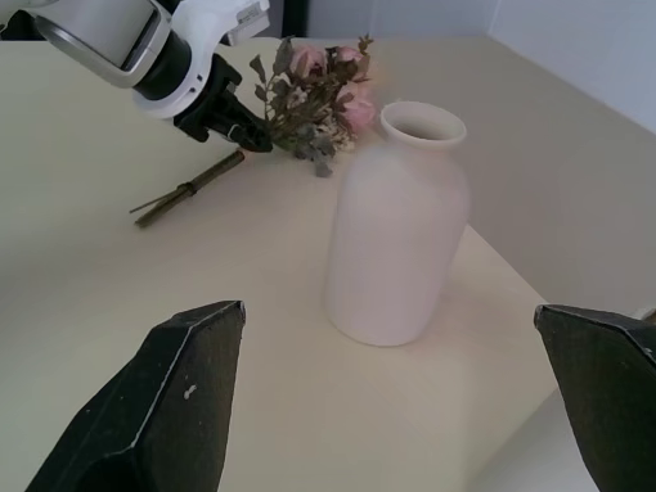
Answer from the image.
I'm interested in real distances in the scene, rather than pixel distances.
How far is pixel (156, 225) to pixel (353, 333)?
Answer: 19 cm
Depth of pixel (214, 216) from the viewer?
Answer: 44 cm
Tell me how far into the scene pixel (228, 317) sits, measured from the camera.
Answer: 9 cm
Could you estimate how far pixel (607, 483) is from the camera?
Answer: 8 cm
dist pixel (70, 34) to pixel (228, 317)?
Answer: 26 cm
